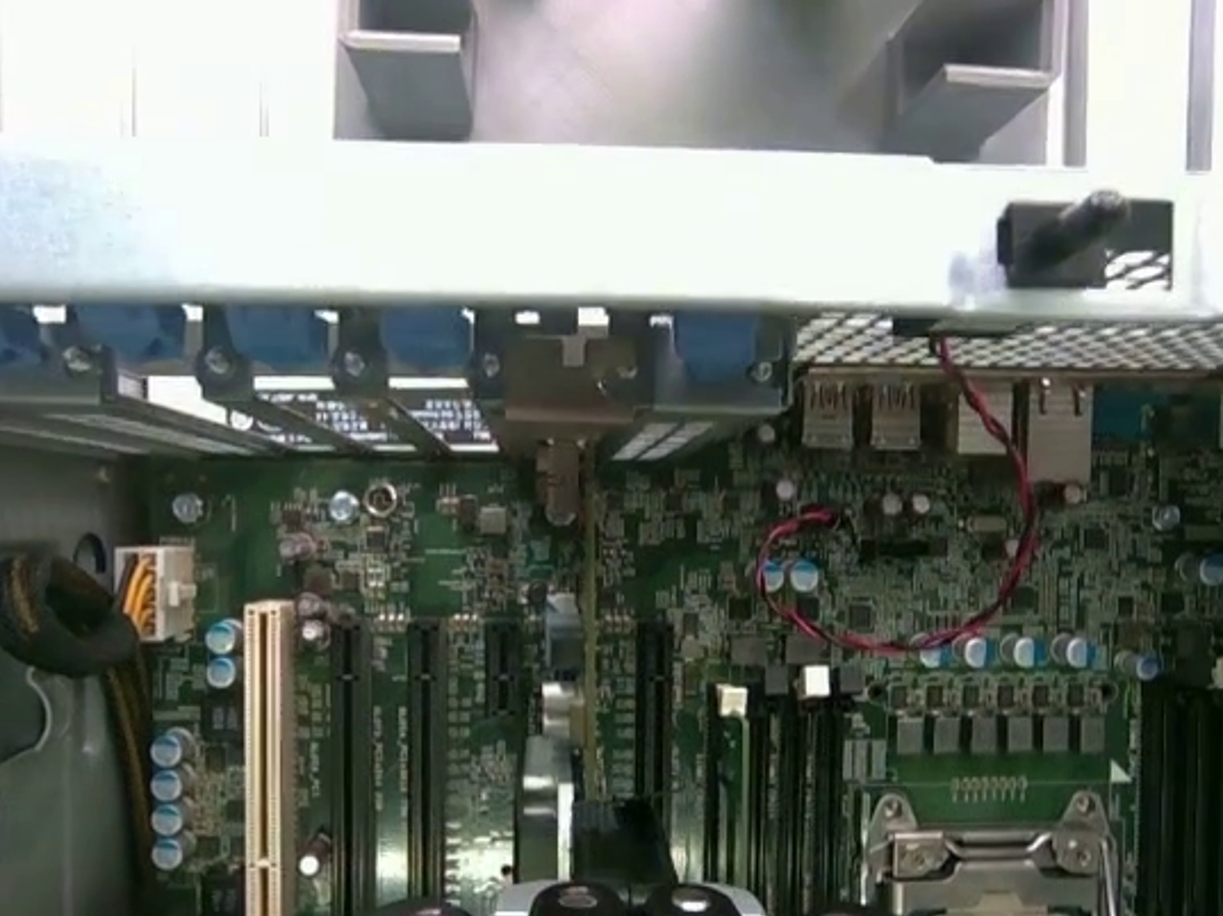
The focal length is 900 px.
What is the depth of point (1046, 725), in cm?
24.2
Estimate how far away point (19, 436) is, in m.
0.18
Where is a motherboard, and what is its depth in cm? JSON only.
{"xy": [955, 787], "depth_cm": 24.9}
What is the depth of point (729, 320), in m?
0.12
